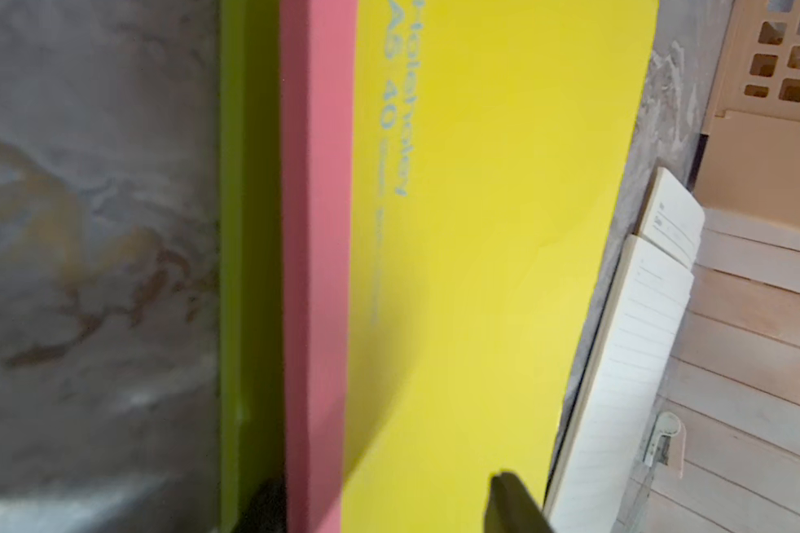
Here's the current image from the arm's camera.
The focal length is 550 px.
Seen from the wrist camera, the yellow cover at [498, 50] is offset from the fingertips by 22 mm to the right.
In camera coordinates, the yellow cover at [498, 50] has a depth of 108 mm.
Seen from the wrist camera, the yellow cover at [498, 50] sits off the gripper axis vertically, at 62 mm up.
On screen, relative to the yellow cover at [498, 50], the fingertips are lower.
